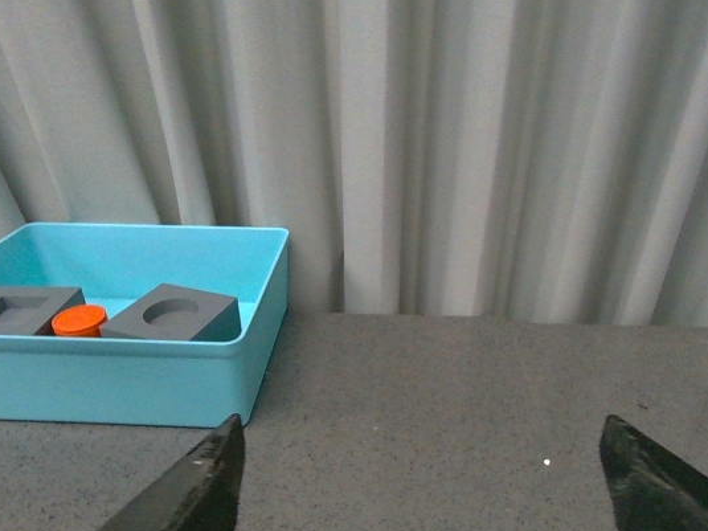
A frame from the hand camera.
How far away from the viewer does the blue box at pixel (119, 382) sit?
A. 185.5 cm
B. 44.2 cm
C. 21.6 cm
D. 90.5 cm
B

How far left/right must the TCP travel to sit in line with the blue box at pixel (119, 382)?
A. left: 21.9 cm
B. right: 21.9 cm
A

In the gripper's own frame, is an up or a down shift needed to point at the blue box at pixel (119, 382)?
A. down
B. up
A

